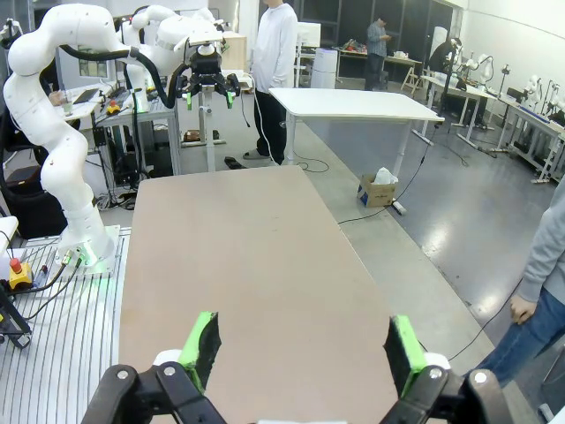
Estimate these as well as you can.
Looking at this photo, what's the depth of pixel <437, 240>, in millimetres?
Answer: 2053 mm.
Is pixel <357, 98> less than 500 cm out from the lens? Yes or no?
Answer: Yes.
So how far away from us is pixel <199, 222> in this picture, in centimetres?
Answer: 93.1 cm.
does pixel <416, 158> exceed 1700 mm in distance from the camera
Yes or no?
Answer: Yes.
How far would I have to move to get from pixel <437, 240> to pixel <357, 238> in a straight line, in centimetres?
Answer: 58.3 cm.
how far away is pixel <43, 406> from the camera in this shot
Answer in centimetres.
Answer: 57.8 cm.
